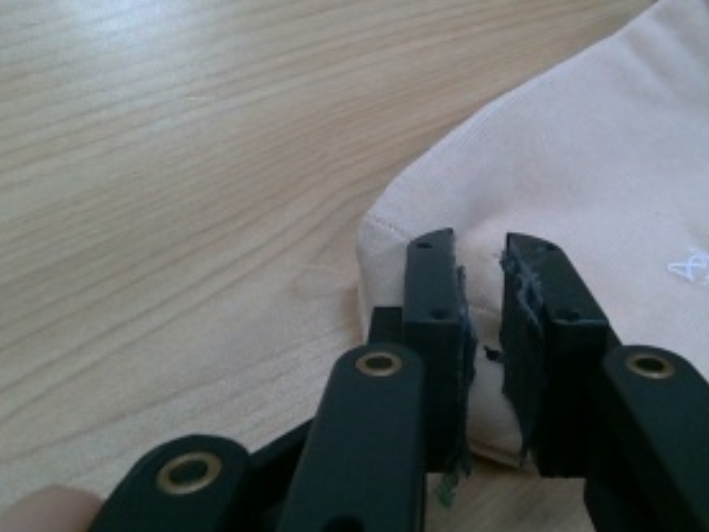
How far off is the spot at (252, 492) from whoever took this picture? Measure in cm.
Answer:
6 centimeters.
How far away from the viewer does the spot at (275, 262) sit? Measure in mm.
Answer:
119 millimeters.
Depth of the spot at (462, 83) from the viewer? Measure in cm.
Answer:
15 centimeters.
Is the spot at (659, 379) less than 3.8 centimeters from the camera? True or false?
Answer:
False.
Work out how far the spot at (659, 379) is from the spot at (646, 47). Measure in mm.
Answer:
110 millimeters.
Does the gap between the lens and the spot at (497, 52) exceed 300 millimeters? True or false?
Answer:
False.
